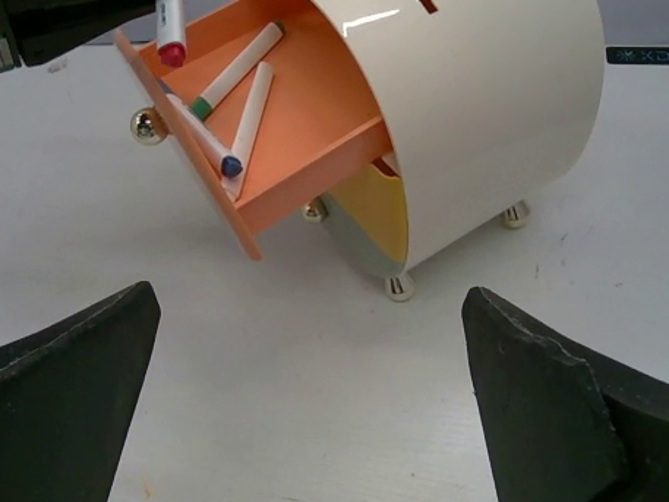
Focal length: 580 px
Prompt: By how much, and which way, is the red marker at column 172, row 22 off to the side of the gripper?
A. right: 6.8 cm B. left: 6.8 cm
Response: B.

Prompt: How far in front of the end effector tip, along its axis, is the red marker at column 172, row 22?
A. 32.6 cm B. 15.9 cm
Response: B.

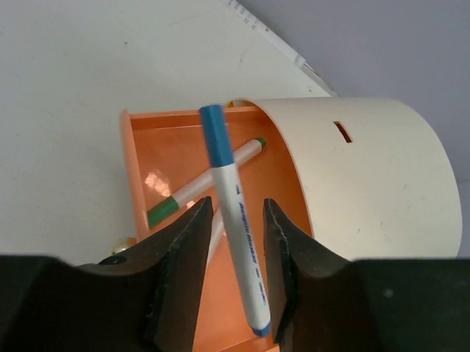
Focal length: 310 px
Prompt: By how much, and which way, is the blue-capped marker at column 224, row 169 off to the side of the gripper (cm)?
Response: Left: 0.5 cm.

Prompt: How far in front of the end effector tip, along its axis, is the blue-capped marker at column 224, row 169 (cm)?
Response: 0.7 cm.

